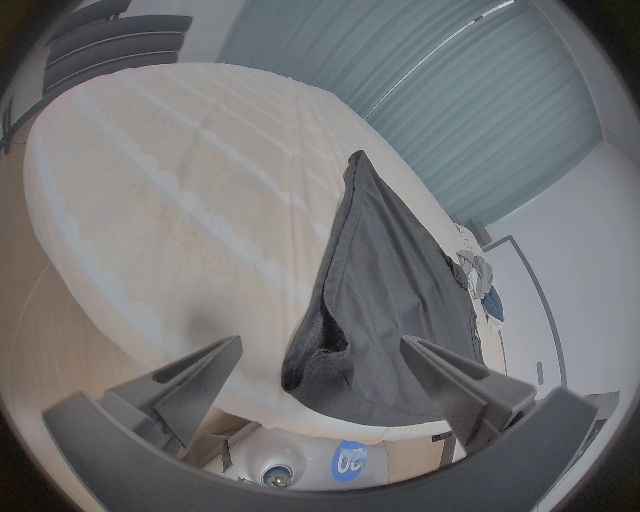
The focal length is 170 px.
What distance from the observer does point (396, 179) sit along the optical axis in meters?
0.518

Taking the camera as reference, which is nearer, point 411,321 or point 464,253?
point 411,321

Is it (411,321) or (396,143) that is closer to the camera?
(411,321)

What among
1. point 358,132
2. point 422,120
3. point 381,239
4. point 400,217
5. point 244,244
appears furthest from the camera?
point 422,120

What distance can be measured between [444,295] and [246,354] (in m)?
0.381

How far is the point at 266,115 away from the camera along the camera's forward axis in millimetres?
231

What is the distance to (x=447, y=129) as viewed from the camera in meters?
1.023

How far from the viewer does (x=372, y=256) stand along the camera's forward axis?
202 millimetres

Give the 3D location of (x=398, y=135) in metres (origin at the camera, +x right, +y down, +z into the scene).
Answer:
(0.684, -1.036, 1.224)

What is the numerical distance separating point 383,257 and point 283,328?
160mm

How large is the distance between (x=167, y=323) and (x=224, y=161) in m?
0.144

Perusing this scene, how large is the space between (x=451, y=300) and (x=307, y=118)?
531mm

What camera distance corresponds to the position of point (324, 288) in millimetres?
141

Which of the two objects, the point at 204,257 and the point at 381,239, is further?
the point at 381,239

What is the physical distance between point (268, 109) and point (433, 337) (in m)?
0.470

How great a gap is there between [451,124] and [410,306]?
1691mm

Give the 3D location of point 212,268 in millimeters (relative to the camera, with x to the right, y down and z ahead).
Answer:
(-68, 8, 100)

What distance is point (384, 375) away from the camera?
13.8 cm

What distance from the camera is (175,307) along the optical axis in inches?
3.10

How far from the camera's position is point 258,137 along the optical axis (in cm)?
18.9

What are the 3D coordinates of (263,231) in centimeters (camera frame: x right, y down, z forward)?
(-4.5, -2.0, 13.5)

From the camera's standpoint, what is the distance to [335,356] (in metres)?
0.113

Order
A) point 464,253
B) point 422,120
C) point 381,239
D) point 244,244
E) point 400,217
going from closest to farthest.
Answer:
point 244,244
point 381,239
point 400,217
point 464,253
point 422,120
